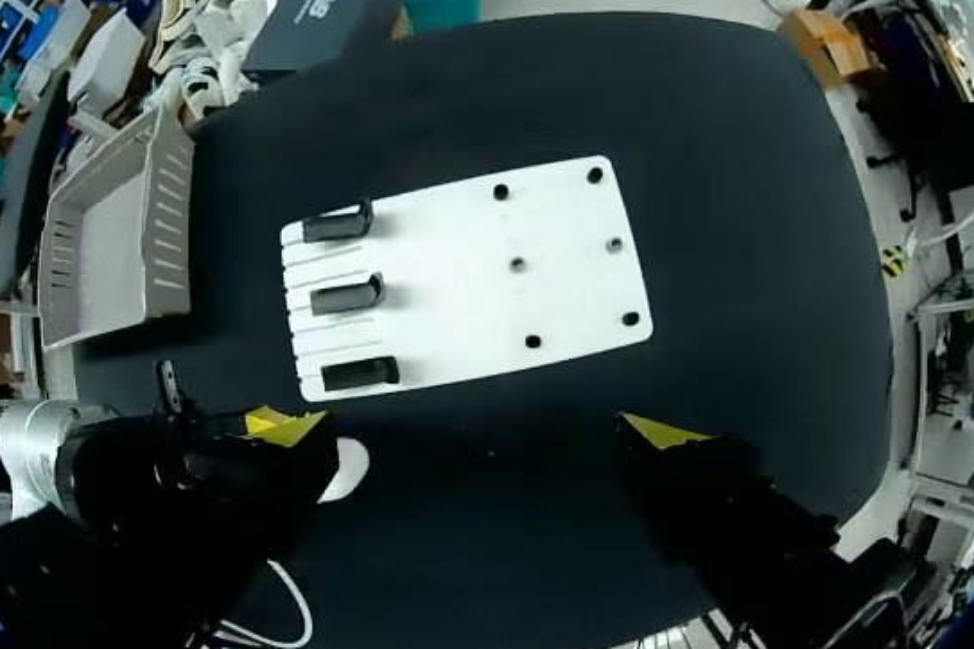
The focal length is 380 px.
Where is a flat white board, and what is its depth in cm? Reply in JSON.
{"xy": [452, 316], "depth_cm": 29.4}
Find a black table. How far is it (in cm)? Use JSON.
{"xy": [612, 99], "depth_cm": 31.6}
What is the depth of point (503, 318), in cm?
29.2
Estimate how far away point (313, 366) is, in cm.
29.7
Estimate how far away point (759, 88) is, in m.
0.31
